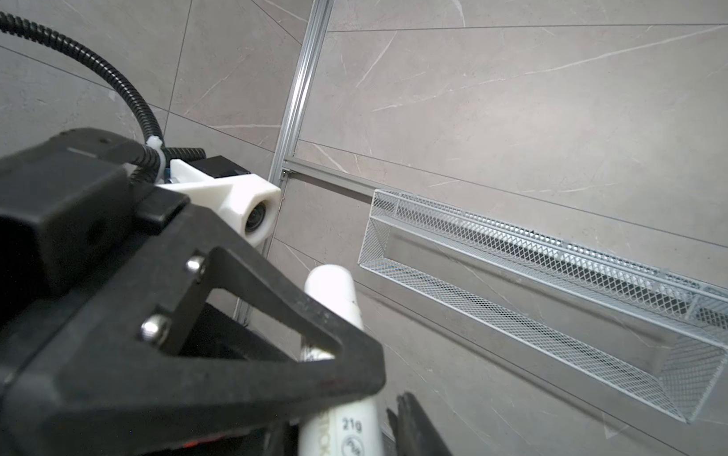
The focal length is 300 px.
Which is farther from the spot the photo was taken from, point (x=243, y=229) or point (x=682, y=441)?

Point (x=682, y=441) is further away.

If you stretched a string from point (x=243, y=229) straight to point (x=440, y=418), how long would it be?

Estimated: 56.0 cm.

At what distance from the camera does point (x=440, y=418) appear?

About 55.6 cm from the camera.

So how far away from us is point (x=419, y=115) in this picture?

The depth is 62.6 cm.

